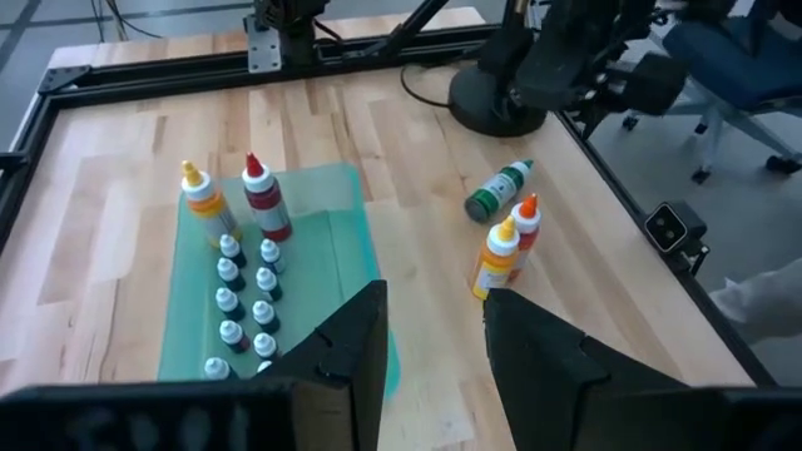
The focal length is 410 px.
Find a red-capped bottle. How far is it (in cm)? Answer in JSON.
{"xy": [265, 199], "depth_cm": 41.2}
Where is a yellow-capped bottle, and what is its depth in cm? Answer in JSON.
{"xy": [202, 199], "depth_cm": 39.4}
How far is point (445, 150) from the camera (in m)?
0.564
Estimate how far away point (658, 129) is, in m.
1.935
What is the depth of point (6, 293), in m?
0.418
